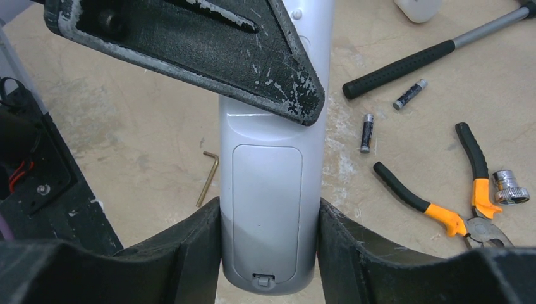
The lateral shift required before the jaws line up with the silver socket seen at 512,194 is 208 millimeters right.
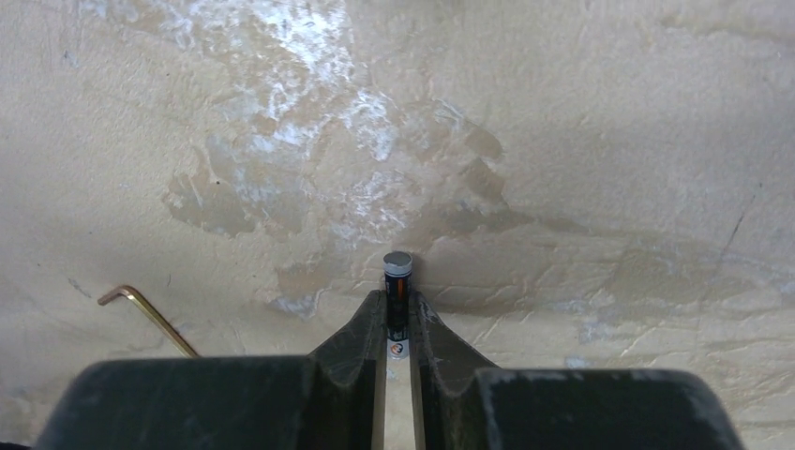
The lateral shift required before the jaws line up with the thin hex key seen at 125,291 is 123 millimeters left.
